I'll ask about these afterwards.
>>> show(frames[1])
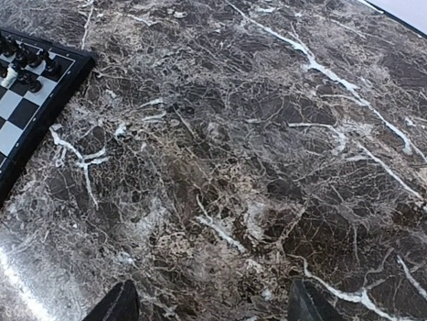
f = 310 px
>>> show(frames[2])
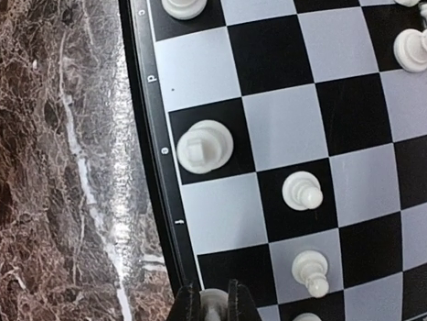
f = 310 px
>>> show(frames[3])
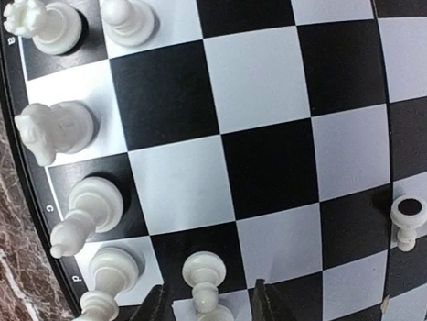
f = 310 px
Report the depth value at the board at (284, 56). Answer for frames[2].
0.124 meters

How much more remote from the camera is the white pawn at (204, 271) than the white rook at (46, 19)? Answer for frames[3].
0.039 meters

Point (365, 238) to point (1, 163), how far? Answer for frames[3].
0.160 meters

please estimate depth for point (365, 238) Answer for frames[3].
0.117 meters

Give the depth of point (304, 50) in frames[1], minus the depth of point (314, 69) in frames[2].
0.193 meters

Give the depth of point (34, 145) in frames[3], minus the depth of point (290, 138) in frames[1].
-0.206 meters

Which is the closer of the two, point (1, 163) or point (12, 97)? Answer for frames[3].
point (12, 97)

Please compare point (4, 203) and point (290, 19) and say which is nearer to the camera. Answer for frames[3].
point (290, 19)

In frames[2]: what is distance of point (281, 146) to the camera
0.127 meters

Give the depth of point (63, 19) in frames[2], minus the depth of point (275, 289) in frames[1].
-0.081 meters

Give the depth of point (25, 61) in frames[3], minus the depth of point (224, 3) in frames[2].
-0.032 meters

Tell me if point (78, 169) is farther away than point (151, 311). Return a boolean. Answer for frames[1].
true

